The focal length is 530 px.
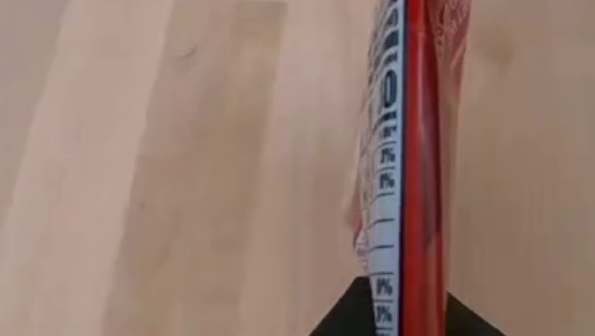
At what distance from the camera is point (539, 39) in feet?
0.677

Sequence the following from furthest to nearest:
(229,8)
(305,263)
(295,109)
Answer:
(229,8), (295,109), (305,263)

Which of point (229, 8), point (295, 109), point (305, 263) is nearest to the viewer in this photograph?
point (305, 263)

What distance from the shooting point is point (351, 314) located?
84 mm

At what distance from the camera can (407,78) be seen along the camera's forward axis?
7.6 cm

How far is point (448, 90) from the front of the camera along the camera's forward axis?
0.265ft

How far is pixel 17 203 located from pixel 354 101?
0.134m

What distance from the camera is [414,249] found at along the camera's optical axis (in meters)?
0.071

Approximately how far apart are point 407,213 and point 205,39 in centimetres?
17.2

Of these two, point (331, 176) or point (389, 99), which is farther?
point (331, 176)

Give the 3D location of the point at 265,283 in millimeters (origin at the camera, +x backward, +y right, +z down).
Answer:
(-184, -11, 41)

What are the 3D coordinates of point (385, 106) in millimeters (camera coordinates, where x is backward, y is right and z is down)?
(-77, 13, -9)

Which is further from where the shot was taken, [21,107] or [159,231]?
[21,107]

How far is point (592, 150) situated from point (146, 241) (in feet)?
0.551

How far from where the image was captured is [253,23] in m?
0.225

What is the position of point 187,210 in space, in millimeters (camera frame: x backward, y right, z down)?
(-198, -40, 16)

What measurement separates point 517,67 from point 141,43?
0.152 metres

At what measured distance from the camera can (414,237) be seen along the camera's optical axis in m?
0.071

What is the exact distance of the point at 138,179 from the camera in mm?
205

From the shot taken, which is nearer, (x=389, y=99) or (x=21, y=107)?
(x=389, y=99)

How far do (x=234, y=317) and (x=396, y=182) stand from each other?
124mm

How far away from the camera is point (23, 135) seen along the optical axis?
0.218 metres

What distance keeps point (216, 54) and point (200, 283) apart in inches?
3.66
